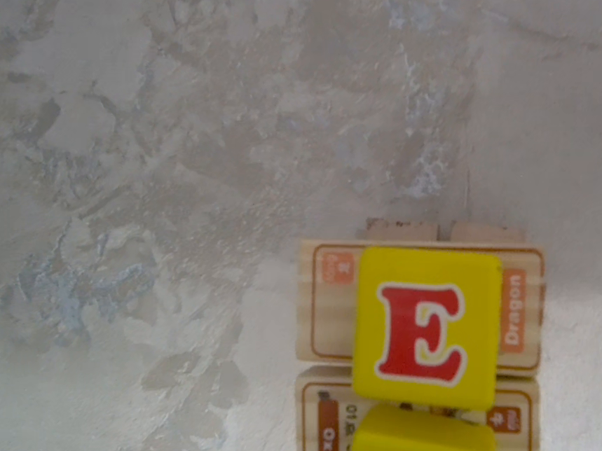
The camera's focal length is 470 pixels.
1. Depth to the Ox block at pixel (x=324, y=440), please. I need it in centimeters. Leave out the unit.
11.6
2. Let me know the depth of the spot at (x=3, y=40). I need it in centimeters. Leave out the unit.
25.7
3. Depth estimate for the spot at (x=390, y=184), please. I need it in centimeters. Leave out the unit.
18.7
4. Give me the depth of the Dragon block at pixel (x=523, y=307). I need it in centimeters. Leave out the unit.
10.1
